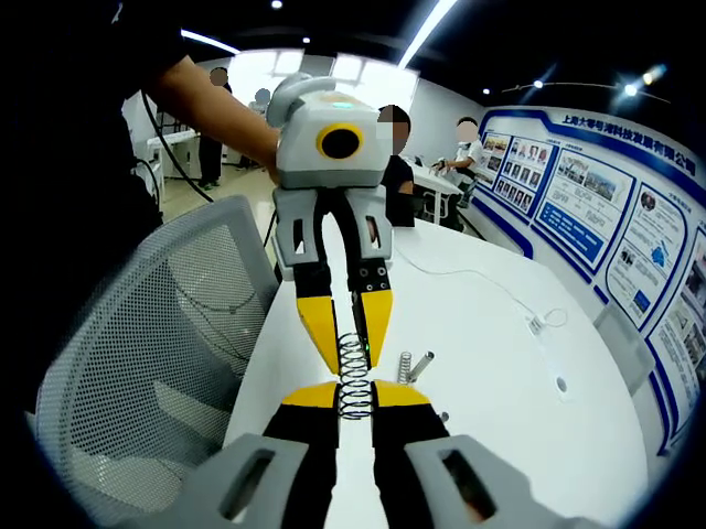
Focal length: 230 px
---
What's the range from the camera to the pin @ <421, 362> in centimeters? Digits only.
26.8
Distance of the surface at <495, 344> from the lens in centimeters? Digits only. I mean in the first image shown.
38.6
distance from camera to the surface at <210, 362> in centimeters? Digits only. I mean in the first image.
24.3
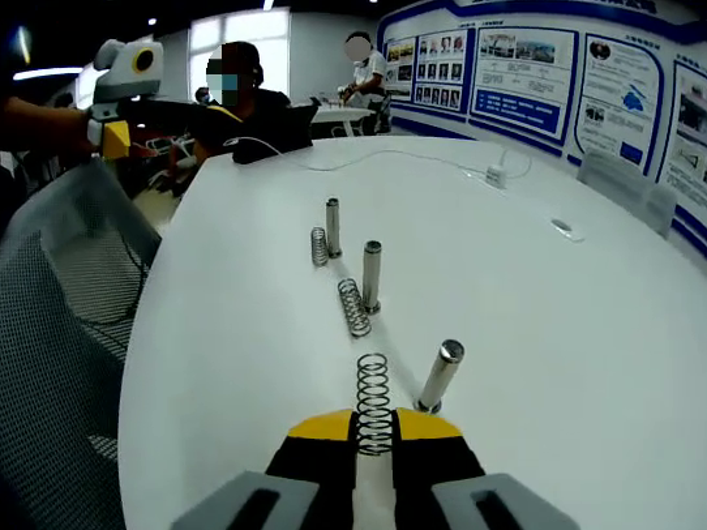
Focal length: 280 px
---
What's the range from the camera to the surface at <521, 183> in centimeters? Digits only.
54.6
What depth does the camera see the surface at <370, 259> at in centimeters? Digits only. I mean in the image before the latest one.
15.2
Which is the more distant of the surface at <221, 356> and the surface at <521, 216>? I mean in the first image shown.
surface at <521, 216>
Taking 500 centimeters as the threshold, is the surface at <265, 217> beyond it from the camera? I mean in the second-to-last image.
no
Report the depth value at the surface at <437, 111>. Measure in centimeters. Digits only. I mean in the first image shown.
352.8
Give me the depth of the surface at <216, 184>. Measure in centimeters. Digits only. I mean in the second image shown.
48.8
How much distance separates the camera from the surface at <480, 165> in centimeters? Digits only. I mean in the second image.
63.8
